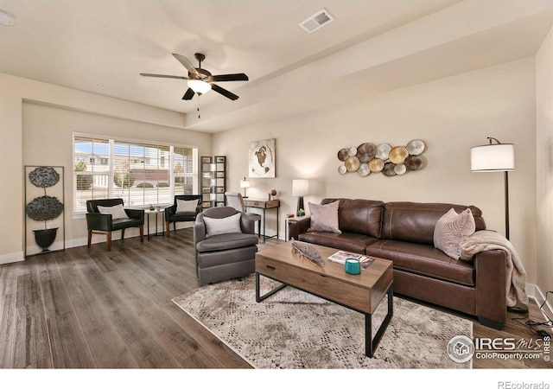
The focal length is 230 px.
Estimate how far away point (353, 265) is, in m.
1.840
